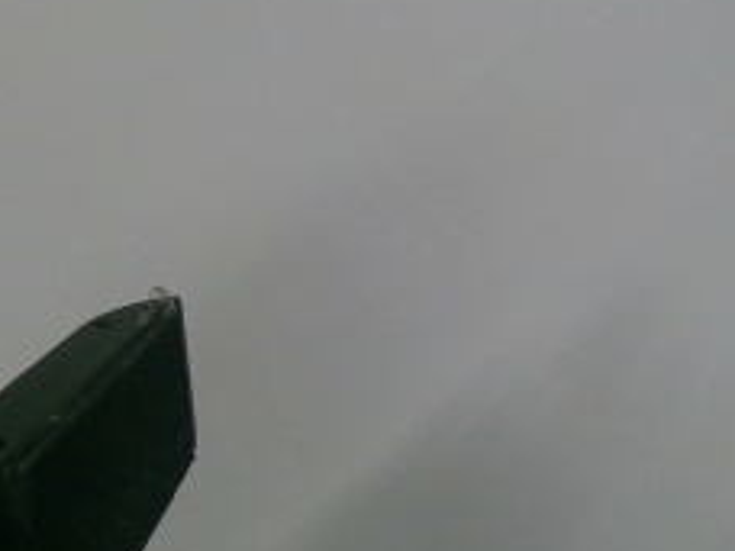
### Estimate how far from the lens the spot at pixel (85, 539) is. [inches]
2.8 in

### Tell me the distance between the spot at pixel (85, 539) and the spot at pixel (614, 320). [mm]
117 mm

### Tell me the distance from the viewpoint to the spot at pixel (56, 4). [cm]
25.8 cm

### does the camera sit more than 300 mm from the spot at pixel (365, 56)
No

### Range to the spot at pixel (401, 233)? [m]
0.176 m

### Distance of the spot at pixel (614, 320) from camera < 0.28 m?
Yes

